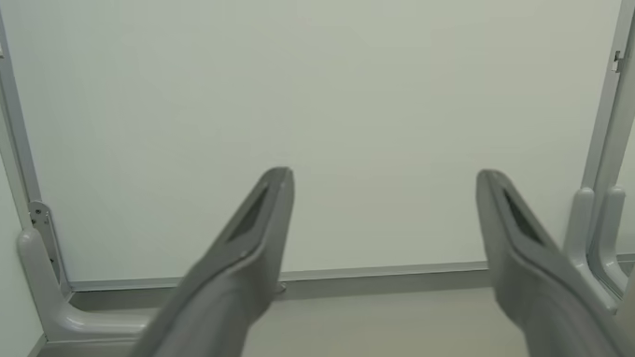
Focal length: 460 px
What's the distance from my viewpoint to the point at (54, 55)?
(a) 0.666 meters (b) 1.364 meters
(a) 0.666 meters
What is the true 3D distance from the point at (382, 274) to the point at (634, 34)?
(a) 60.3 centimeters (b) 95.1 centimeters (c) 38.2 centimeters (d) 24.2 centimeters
(a) 60.3 centimeters
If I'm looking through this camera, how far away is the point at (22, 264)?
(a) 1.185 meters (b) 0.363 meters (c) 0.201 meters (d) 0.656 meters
(d) 0.656 meters
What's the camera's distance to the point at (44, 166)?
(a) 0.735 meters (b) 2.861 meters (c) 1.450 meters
(a) 0.735 meters
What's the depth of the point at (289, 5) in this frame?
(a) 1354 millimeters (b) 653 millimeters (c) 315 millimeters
(b) 653 millimeters
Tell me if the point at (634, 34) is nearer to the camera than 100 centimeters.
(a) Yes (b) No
(a) Yes
